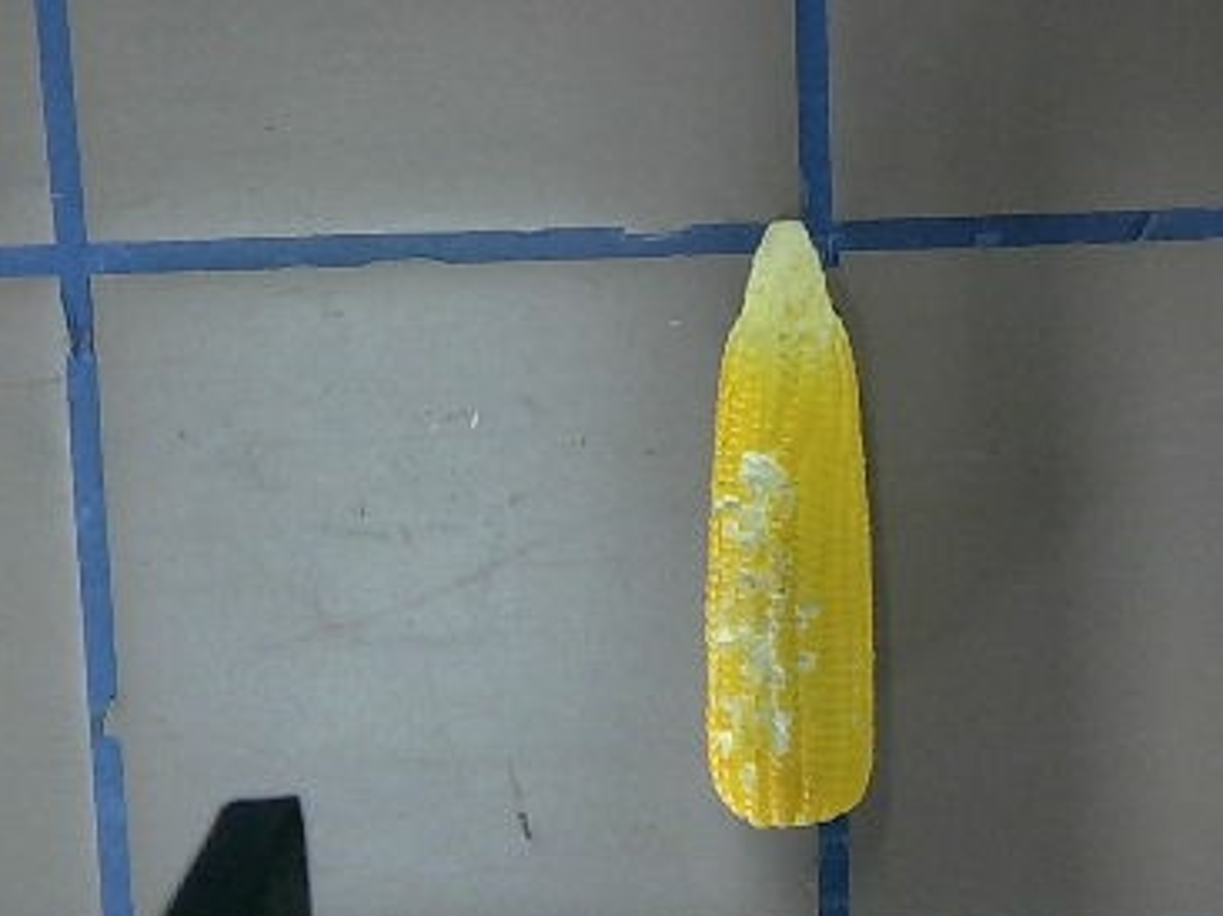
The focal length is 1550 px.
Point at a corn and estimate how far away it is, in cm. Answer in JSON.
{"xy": [790, 620], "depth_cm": 47.5}
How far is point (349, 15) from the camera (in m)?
0.481
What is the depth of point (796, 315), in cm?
47.6
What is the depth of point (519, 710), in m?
0.509
